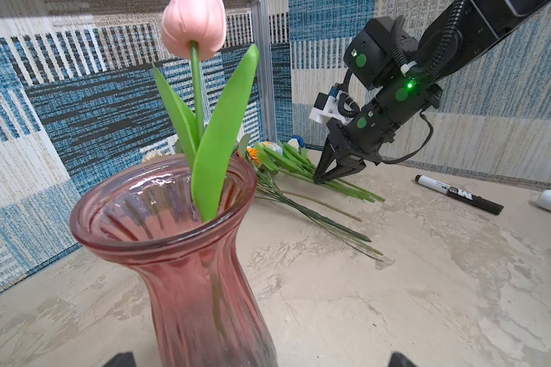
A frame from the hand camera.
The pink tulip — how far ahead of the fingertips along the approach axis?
0.110 m
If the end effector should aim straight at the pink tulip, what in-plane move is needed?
0.036 m left and 0.115 m up
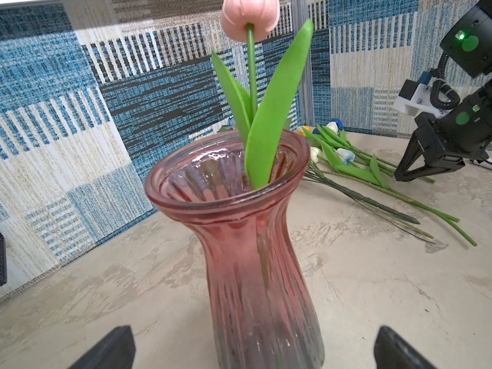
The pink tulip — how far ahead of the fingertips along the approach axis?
0.118 m
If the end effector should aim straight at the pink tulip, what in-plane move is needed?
0.001 m left and 0.117 m up
